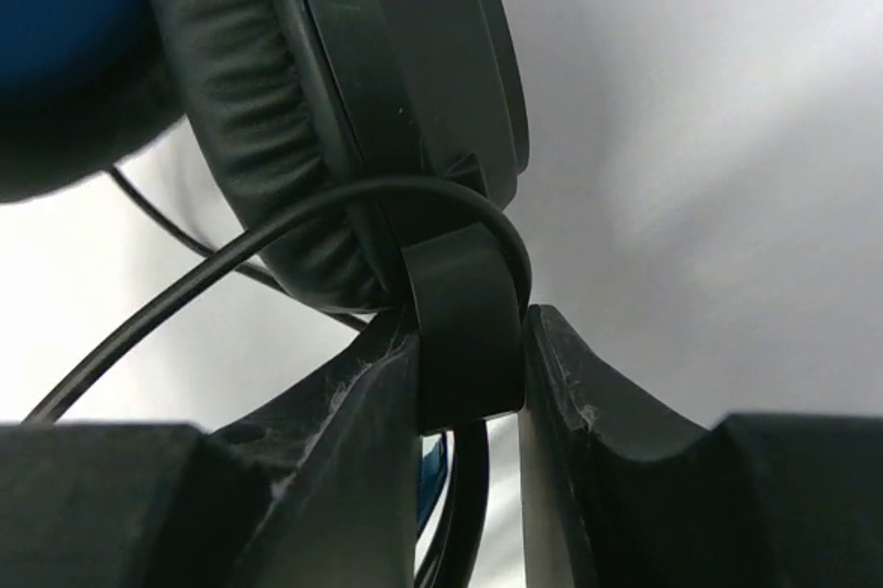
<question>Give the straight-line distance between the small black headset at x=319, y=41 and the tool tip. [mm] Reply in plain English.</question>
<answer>The gap is 71 millimeters.</answer>
